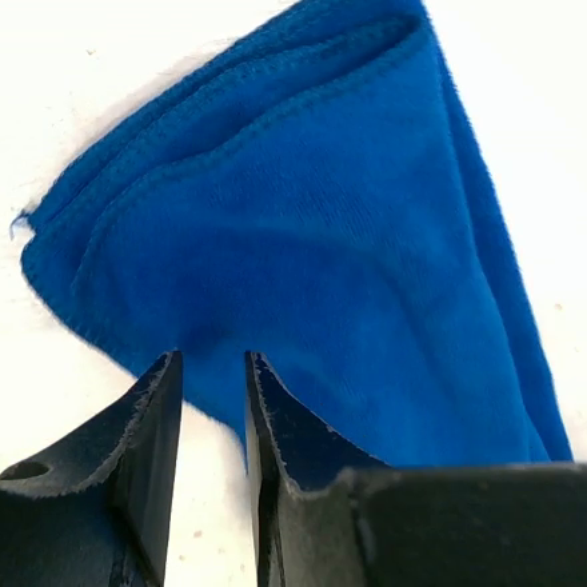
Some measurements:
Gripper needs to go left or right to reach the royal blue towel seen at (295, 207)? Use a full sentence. With the gripper as reference, the royal blue towel seen at (295, 207) sits to the right.
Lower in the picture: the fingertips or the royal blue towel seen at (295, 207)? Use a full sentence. The fingertips are lower in the picture.
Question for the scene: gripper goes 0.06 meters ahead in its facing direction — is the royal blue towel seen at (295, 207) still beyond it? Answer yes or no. No
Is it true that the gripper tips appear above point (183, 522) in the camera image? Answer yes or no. Yes.
